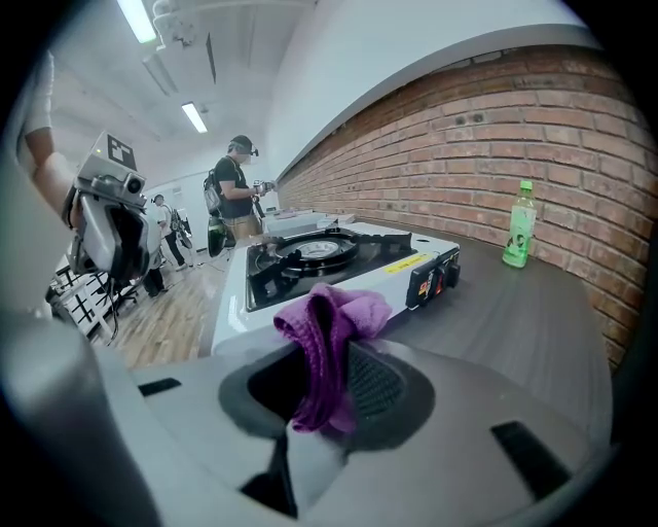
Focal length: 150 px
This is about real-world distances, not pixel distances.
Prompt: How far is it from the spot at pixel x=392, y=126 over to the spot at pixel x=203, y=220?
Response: around 4787 mm

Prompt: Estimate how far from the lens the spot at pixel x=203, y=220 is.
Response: around 3545 mm

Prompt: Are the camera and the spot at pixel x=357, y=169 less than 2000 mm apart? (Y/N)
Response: Y

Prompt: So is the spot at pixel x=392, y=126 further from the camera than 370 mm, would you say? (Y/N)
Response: Y

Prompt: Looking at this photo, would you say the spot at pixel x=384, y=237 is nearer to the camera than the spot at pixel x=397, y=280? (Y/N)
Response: N

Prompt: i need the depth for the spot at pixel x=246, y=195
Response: around 1320 mm

